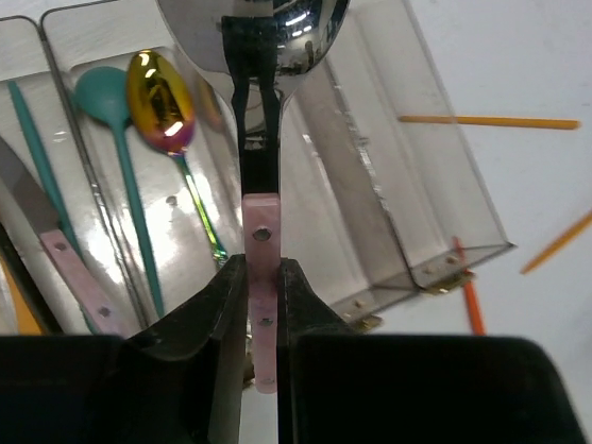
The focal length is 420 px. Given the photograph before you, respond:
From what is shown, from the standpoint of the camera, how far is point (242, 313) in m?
0.116

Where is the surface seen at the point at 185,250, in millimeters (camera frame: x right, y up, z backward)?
(-76, -19, -284)

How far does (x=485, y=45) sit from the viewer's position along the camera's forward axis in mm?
389

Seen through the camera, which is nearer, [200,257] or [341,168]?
[200,257]

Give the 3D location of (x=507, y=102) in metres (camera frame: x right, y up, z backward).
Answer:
(0.193, 0.109, -0.386)

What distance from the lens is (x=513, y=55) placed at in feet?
1.302

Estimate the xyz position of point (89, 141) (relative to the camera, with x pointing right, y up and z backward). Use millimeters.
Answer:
(-139, 54, -274)

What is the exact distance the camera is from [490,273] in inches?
13.94

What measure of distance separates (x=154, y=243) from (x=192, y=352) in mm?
229

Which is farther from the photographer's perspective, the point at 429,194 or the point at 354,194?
the point at 429,194

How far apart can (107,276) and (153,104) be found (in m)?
0.115

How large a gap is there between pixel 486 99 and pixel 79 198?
0.347 meters

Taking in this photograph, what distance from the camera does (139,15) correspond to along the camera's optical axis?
254 mm

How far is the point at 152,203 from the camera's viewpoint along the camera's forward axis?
282 mm

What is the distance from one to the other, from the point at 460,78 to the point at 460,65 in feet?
0.041

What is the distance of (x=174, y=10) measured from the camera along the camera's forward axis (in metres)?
0.100

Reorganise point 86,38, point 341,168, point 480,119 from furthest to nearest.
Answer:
point 480,119 → point 341,168 → point 86,38

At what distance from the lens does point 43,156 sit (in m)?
0.262

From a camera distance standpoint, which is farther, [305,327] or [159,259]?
[159,259]

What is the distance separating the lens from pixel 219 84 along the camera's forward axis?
0.367 ft

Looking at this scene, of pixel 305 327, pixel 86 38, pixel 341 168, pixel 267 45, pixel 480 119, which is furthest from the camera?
pixel 480 119

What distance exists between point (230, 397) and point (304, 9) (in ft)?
0.313

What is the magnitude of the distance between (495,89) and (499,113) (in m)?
0.022
